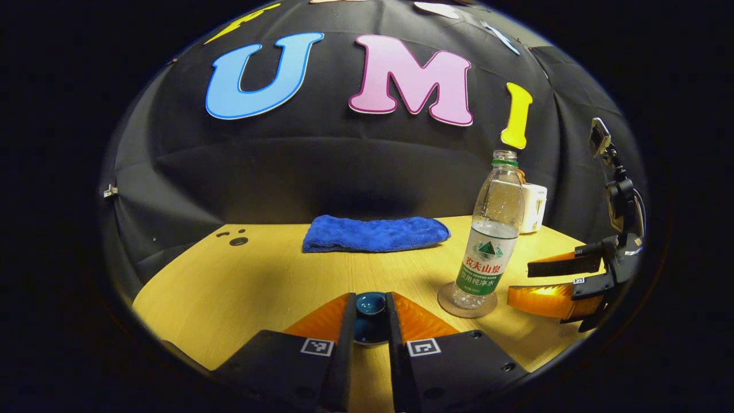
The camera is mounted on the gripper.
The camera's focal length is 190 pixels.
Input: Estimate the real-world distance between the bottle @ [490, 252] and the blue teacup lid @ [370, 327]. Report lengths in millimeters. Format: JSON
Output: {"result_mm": 148}
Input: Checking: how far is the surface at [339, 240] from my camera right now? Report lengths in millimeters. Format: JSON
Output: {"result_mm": 393}
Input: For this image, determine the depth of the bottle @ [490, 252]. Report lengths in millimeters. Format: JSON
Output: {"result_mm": 161}
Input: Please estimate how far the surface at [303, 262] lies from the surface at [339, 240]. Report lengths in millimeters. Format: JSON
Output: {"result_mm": 97}
